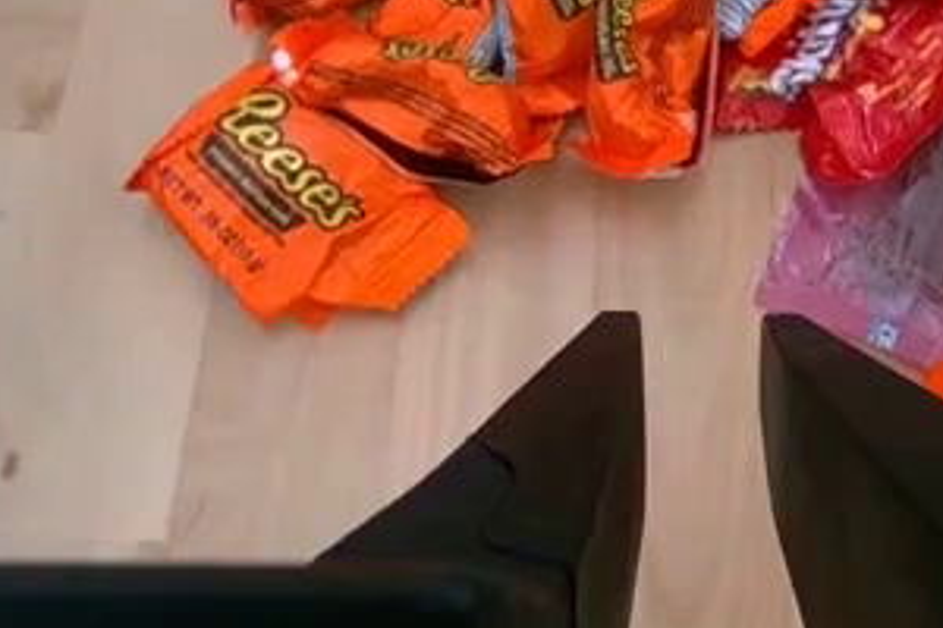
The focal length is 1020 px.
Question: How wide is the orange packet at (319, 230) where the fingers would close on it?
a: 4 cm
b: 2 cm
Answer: a

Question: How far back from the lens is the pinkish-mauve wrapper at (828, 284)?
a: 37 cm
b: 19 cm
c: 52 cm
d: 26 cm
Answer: d

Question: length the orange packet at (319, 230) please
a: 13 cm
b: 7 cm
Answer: b

